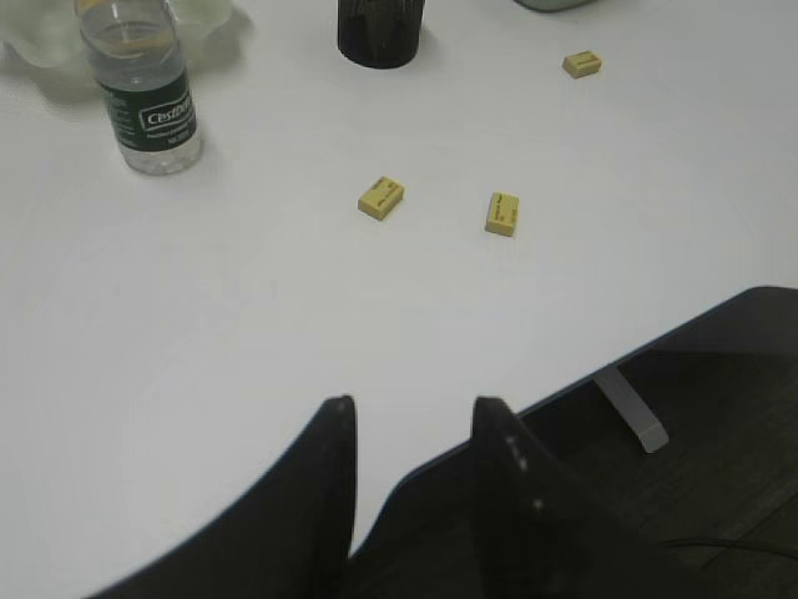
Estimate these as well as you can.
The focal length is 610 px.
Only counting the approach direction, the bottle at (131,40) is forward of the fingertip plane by 30.4 cm.
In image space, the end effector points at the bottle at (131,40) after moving up.
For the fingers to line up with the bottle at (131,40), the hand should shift 16.8 cm to the left.
